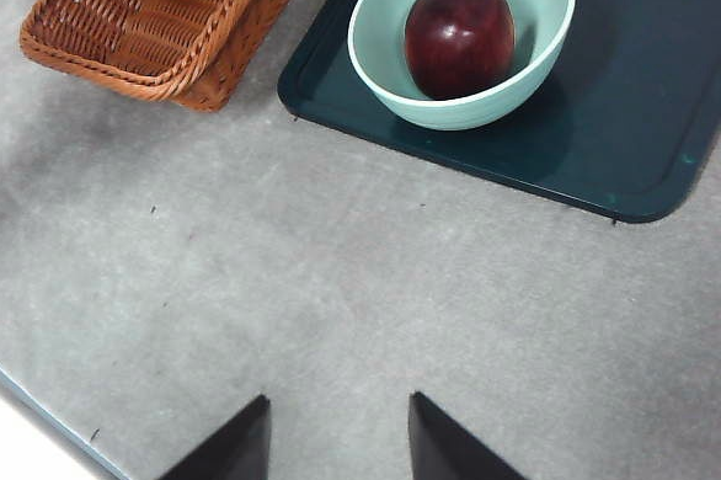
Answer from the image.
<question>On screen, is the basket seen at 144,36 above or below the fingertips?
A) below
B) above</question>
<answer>B</answer>
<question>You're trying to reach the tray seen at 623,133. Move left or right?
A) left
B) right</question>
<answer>B</answer>
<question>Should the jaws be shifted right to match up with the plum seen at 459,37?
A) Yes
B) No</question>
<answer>A</answer>
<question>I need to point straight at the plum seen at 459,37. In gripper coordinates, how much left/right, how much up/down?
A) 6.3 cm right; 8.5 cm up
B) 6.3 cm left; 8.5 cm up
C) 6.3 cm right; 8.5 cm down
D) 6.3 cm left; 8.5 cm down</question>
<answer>A</answer>
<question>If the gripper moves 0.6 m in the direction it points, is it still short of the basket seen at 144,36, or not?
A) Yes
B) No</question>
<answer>B</answer>
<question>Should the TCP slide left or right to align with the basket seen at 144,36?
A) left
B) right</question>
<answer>A</answer>
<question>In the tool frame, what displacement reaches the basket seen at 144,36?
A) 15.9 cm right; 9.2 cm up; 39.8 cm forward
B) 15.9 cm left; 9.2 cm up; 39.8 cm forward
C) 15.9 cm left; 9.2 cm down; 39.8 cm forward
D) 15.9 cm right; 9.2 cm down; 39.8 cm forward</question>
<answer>B</answer>
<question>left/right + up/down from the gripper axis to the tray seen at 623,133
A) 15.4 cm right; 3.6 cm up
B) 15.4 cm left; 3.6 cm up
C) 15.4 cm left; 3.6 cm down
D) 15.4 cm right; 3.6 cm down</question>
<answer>A</answer>
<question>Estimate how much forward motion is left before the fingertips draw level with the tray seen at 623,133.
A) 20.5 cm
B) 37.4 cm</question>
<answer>A</answer>
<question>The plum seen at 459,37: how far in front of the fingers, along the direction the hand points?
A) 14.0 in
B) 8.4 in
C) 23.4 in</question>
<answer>B</answer>
